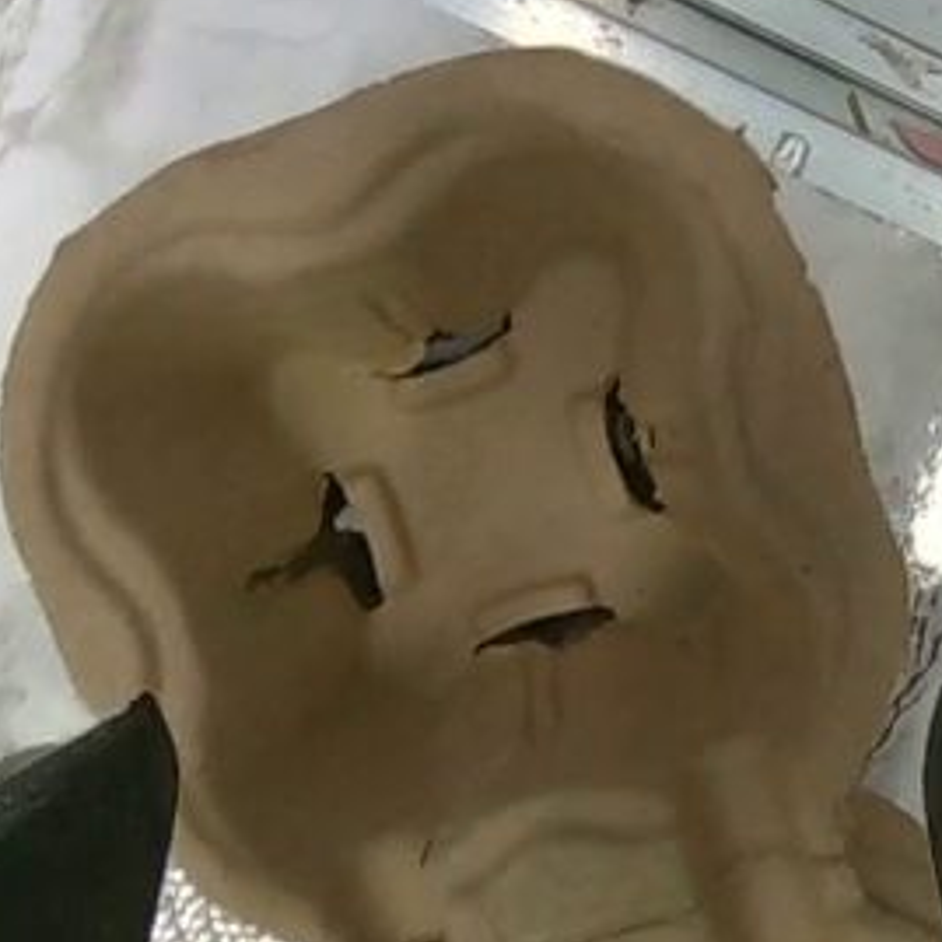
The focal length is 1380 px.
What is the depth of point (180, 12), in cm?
24.3
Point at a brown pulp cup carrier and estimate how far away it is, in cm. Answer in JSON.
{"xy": [432, 453], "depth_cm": 20.6}
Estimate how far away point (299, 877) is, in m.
0.182
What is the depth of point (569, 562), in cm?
20.8
